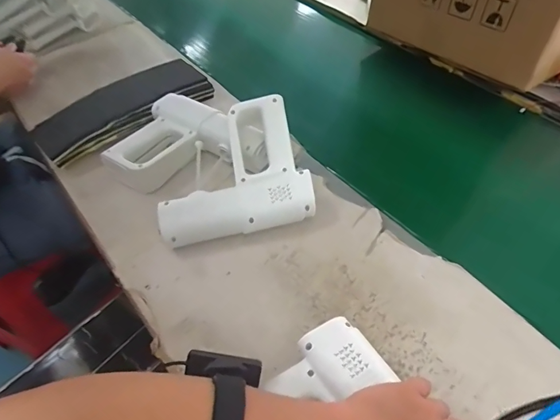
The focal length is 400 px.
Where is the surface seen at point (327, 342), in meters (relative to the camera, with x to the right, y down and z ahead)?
(0.048, 0.134, 0.399)

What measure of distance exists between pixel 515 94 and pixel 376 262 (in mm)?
503

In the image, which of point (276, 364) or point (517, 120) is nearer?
point (276, 364)

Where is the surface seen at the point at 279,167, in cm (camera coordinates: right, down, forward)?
(-0.1, -6.0, 56.4)

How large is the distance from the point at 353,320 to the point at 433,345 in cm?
9.3

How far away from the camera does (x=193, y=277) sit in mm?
525

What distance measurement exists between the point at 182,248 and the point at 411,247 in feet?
1.023

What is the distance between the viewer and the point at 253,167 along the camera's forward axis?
61.3cm

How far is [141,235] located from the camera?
1.899ft

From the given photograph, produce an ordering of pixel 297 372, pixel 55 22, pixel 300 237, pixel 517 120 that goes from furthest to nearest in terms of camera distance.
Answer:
pixel 55 22
pixel 517 120
pixel 300 237
pixel 297 372

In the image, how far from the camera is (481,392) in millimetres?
415

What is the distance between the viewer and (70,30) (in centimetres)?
106.8

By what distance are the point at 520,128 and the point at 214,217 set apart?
2.242ft

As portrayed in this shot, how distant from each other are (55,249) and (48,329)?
0.350m

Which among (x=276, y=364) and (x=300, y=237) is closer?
(x=276, y=364)

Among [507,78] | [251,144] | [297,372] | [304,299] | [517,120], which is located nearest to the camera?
[297,372]

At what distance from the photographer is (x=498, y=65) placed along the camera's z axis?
719 mm

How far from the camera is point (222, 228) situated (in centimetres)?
54.4

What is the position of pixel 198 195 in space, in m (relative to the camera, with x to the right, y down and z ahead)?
(-0.112, -0.019, 0.543)

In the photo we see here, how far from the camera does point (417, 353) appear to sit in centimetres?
44.7

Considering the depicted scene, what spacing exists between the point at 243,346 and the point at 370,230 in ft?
0.758

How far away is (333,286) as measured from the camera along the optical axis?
50.2 cm

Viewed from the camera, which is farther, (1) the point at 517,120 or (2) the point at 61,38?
(2) the point at 61,38
